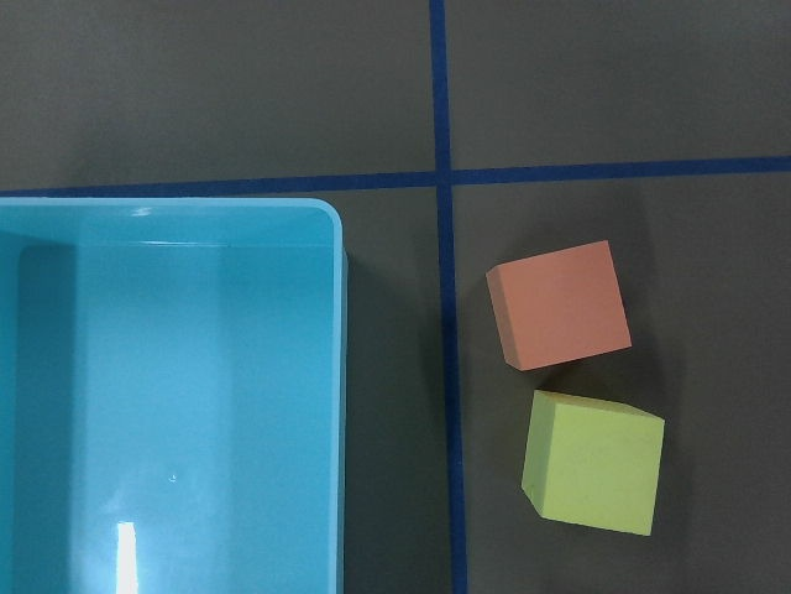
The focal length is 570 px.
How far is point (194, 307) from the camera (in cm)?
38.3
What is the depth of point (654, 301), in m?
0.38
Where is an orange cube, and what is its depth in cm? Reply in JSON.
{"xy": [559, 306], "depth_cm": 32.2}
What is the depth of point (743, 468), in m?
0.37
